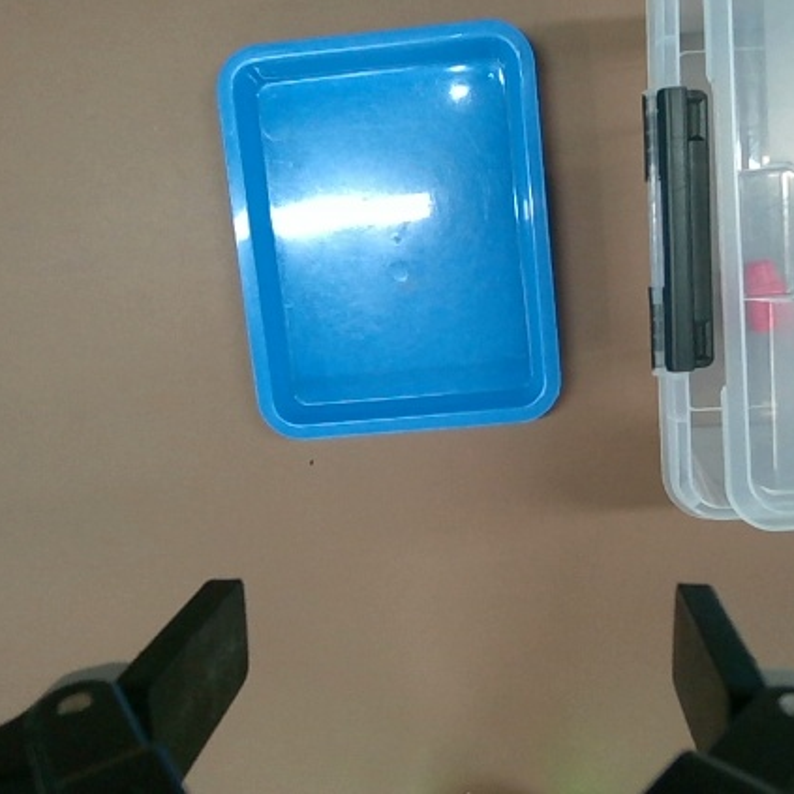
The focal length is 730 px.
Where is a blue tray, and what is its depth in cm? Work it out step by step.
Position in the image: (383, 151)
Edge pixels: (371, 35), (414, 429)
Apparent size = √((414 - 371)² + (429 - 35)²) = 396 px
Real size ≈ 32.8 cm
Depth = focal length · real size / apparent size = 730 · 32.8 / 396 = 60.5 cm
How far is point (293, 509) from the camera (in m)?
0.673
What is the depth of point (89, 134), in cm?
63.1
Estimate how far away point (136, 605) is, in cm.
69.0
